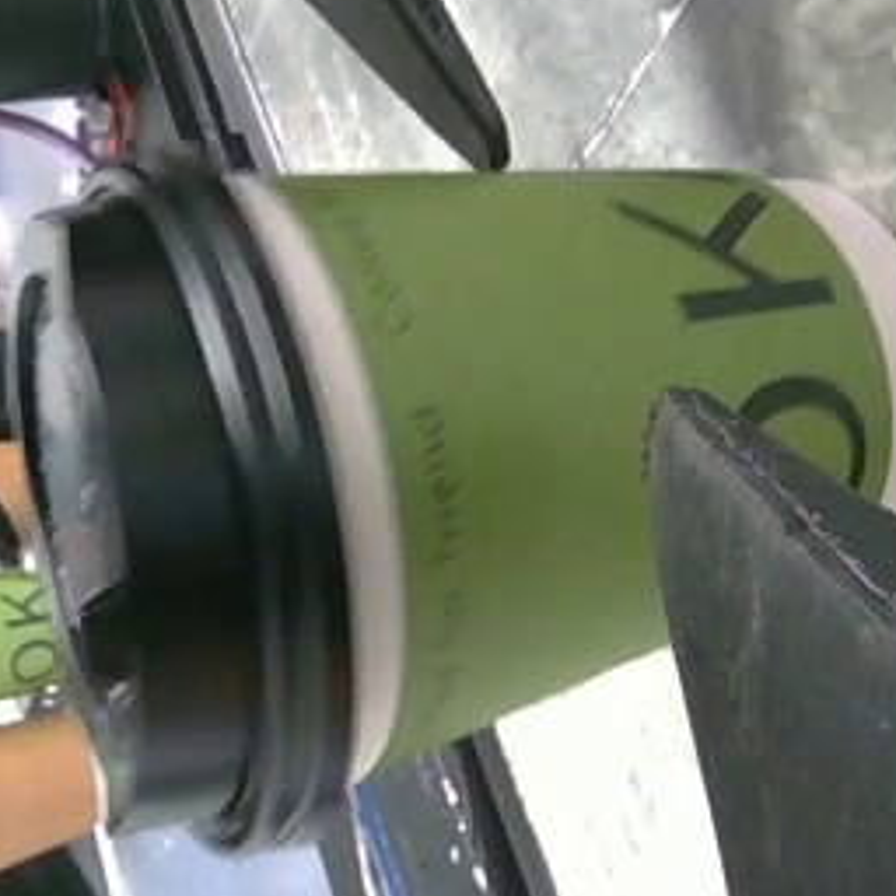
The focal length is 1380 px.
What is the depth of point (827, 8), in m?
0.21
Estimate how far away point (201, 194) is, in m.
0.16
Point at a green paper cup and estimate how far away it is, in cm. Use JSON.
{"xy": [337, 411], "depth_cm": 14.8}
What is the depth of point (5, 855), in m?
0.76
